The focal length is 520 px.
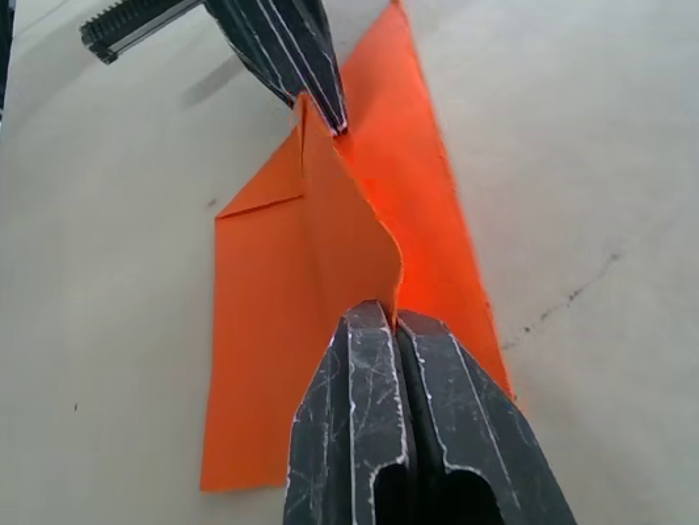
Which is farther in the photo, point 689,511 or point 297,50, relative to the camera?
point 297,50

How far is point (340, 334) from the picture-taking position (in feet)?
0.258

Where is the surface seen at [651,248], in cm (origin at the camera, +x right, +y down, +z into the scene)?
(6.1, -0.3, 10.3)

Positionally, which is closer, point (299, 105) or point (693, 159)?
point (693, 159)

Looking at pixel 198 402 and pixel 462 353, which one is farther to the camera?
pixel 198 402

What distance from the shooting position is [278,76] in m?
0.146

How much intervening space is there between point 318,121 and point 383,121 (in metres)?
0.021

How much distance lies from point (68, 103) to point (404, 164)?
0.207 metres

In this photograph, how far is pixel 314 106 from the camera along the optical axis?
0.146 meters

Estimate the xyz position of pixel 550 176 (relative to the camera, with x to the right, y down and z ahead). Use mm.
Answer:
(47, -20, 119)

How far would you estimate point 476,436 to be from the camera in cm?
6.2

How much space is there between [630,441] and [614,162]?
2.35 inches

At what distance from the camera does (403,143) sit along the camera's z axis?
14.5 centimetres

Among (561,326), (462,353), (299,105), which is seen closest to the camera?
(462,353)

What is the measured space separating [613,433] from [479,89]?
94 millimetres

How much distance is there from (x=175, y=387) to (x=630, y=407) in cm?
11.4

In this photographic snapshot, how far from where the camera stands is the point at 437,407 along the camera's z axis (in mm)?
65

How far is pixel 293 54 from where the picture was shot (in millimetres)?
143

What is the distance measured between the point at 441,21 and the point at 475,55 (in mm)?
23

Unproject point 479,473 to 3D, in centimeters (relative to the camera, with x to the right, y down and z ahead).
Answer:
(1.5, 2.4, 5.8)

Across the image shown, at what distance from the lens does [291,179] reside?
6.32 inches

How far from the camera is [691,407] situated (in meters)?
0.089

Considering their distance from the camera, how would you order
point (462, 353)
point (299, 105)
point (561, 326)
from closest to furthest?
1. point (462, 353)
2. point (561, 326)
3. point (299, 105)
